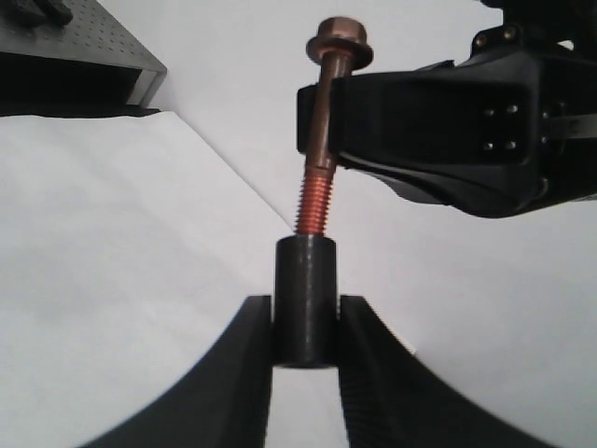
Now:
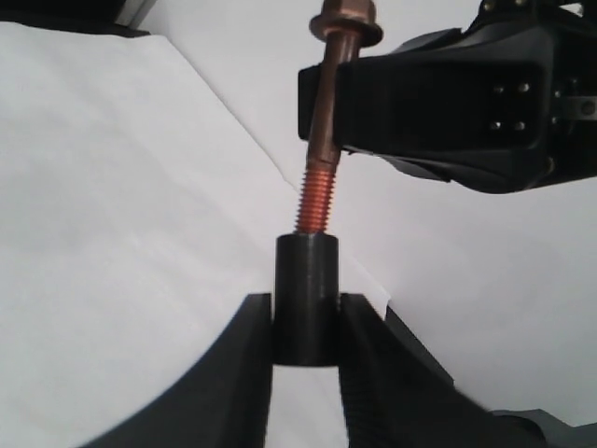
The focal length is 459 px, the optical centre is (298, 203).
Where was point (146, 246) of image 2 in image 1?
[161, 317]
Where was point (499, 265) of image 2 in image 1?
[522, 307]
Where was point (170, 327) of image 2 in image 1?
hidden
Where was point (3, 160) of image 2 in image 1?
[21, 245]
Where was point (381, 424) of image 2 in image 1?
on the gripper
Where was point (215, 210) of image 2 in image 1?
[229, 274]
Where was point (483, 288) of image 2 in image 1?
[510, 333]
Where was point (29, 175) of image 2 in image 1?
[46, 258]
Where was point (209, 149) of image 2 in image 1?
[220, 214]
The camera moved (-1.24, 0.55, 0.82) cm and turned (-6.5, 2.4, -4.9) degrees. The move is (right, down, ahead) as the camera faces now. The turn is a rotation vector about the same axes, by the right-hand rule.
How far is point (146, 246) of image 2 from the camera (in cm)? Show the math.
Same point in image 1: (161, 317)
Lens distortion: small
Without the rotation = (161, 317) rotated by (6.5, -2.4, 4.9) degrees = (136, 251)
Shift in x = 136 - 146 = -10 px
Pixels from centre = 136 - 298 = -162 px
Depth = (focal length * move right - pixels from centre * move ahead) / shift = (459 * (-1.24) - (-162) * 0.82) / (-10) = (-569.16 - (-132.84)) / (-10) = -436.32 / (-10) = 43.6 cm
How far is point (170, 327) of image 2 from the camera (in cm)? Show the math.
Same point in image 1: hidden, so can't triangulate
Estimated depth ~ 40.2 cm
